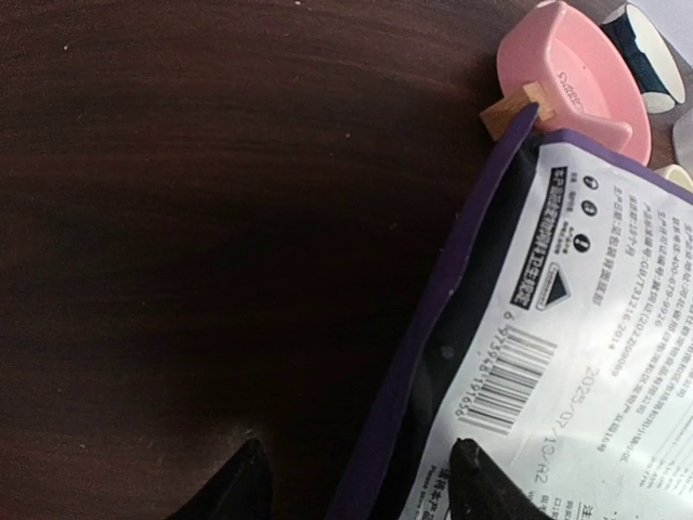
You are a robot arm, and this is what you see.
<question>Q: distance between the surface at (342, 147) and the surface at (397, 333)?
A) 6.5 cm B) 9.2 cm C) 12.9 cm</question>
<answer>B</answer>
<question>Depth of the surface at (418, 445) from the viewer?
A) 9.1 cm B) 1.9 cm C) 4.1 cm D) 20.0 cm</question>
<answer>A</answer>
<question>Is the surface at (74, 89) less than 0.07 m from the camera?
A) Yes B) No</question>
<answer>B</answer>
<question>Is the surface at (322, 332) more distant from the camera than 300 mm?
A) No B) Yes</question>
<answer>A</answer>
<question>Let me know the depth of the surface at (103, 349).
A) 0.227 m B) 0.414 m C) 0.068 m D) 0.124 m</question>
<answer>D</answer>
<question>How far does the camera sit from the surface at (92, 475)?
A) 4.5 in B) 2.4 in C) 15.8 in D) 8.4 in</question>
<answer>A</answer>
